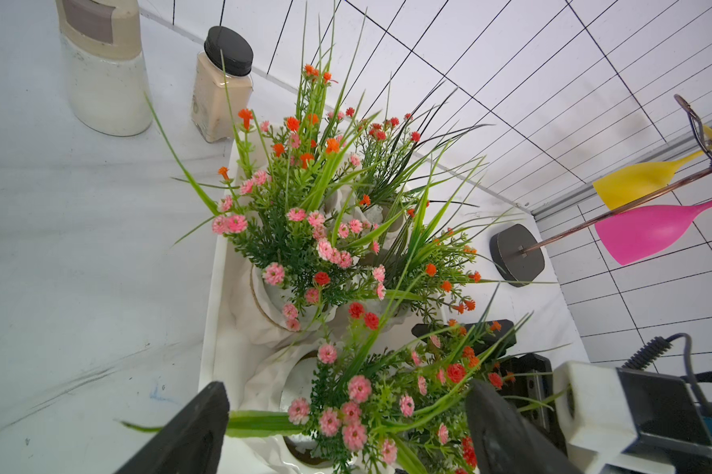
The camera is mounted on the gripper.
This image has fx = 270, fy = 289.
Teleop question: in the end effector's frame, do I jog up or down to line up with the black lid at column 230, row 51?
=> Move up.
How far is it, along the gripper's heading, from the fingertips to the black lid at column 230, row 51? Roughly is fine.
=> Roughly 23 centimeters ahead of the tips.
